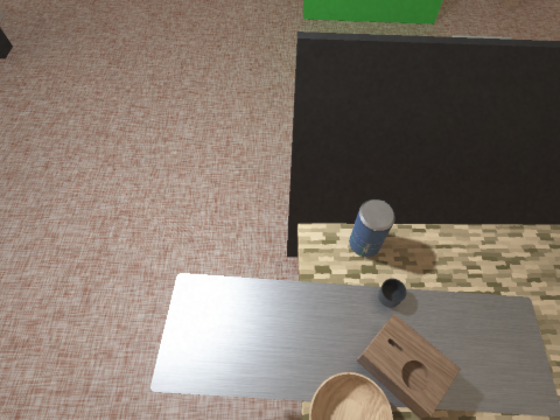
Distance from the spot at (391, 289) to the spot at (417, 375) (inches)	6.3
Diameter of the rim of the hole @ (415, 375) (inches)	1.8
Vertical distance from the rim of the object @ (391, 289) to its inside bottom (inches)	1.1
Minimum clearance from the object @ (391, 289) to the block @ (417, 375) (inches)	1.1
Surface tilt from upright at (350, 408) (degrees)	90
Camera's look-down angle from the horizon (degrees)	59
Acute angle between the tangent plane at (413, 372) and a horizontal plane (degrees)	0
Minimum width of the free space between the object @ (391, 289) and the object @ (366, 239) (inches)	2.5
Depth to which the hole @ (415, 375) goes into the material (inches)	0.7
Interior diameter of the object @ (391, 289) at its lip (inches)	1.7
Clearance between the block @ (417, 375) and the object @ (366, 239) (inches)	5.2
